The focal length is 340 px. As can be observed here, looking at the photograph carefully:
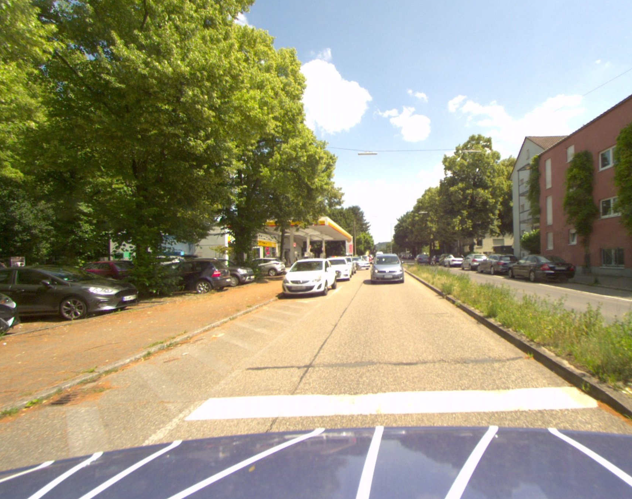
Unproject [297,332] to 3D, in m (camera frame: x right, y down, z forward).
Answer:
(-0.33, 1.86, 7.70)

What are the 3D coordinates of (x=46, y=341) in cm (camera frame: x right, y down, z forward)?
(-516, 183, 780)

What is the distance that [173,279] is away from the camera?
1390 cm

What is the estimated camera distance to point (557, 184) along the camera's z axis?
69.6 ft

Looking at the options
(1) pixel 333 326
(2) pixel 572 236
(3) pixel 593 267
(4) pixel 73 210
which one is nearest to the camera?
(1) pixel 333 326

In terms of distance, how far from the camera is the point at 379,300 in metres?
12.0

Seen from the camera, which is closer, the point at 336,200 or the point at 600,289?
the point at 600,289

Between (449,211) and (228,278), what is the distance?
33.7m

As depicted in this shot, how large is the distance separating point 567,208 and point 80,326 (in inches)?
933

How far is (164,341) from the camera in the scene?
25.0 feet

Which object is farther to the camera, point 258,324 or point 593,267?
point 593,267

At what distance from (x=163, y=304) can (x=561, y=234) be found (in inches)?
940

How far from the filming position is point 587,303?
9.17m

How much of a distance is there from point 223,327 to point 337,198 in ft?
66.2

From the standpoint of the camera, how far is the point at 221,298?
14.1 meters

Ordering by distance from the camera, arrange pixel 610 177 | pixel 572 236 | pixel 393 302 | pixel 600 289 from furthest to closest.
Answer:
1. pixel 572 236
2. pixel 610 177
3. pixel 600 289
4. pixel 393 302

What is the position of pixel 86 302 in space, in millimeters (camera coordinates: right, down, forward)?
(-5608, 1353, 9832)

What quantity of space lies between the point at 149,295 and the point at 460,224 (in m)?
34.2

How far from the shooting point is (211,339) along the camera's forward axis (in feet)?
25.6

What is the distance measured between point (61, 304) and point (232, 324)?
4351 millimetres

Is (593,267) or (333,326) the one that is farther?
(593,267)

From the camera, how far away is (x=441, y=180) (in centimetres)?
4422

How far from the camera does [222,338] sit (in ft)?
25.7
